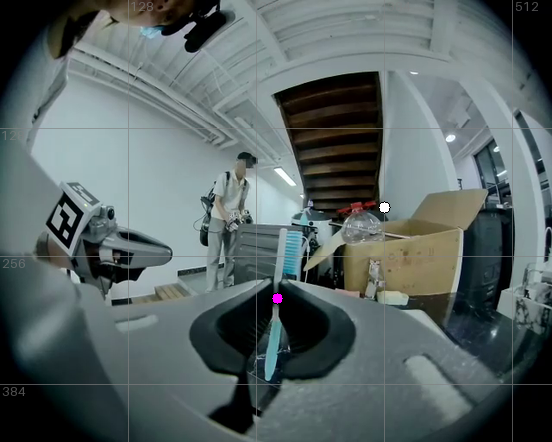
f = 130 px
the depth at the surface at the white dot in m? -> 1.70 meters
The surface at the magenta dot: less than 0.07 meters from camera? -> no
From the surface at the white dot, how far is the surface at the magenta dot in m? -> 2.33 meters
